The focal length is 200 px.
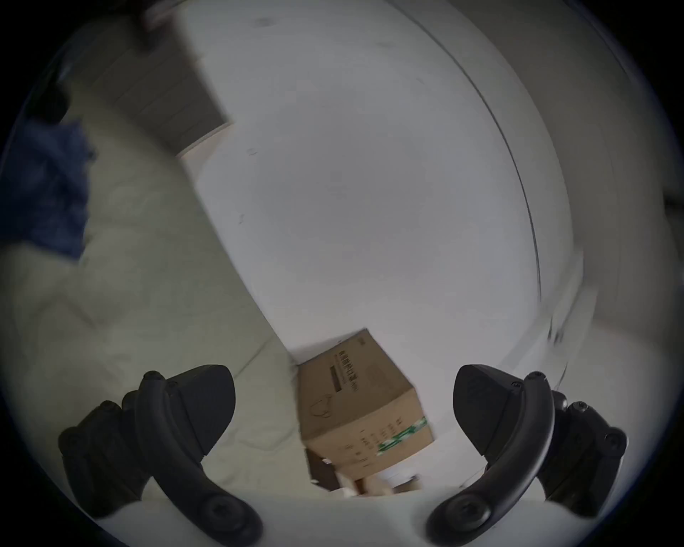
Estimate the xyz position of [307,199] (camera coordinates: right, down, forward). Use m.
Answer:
(-0.188, -0.410, 1.054)

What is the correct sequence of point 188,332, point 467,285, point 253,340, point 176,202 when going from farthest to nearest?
point 467,285 > point 253,340 > point 176,202 > point 188,332

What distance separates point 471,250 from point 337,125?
4.174 ft

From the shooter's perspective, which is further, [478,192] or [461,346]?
[461,346]

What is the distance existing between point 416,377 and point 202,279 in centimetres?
154.2

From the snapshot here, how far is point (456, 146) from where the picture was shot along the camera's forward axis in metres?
1.203

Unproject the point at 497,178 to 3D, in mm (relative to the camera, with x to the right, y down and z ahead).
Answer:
(1386, -847, 1325)

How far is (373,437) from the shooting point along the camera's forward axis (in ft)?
2.150

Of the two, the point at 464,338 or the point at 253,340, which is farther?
the point at 464,338

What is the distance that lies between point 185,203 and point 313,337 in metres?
0.987

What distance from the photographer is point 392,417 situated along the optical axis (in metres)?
0.658

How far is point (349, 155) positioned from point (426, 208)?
1.969 feet

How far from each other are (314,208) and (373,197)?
14.02 inches

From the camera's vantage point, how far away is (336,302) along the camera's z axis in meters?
1.176

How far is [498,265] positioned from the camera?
1.418 m

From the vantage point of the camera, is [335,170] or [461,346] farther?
[461,346]

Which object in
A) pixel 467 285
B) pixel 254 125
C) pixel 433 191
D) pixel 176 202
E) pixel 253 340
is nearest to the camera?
pixel 176 202

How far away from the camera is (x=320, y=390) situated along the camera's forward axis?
88.0cm

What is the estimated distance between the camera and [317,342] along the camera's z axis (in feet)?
3.889

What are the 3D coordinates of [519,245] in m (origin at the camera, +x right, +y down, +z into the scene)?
(1.723, -0.276, 1.462)

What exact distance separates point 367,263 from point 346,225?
10.02 inches

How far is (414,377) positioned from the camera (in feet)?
4.520

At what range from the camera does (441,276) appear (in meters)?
1.300
